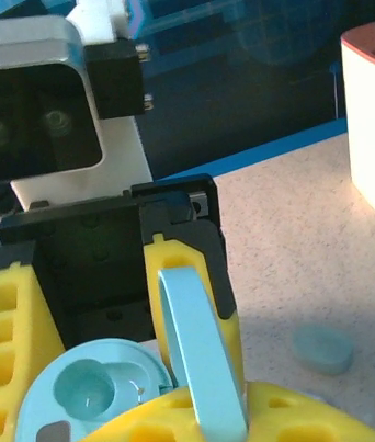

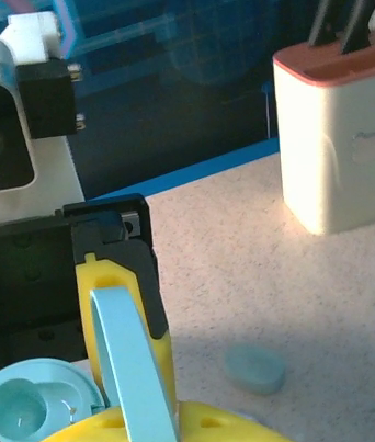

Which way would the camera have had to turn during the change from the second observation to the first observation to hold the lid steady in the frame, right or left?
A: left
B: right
B

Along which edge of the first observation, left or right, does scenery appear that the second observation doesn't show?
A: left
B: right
A

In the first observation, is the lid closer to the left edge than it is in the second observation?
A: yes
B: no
B

